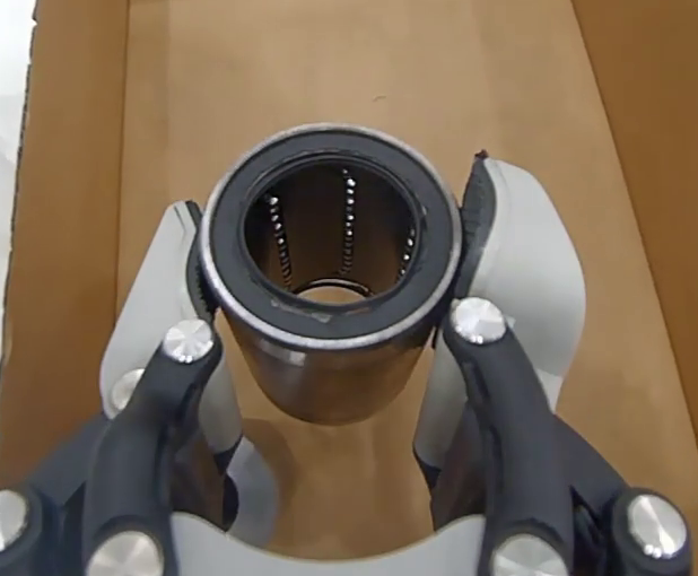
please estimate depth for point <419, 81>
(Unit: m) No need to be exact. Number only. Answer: 0.22
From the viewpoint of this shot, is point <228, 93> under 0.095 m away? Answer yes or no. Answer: no
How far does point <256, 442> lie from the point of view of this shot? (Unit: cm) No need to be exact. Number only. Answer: 19
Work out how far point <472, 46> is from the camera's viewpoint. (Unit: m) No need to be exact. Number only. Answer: 0.22
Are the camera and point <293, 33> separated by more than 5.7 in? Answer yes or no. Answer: yes
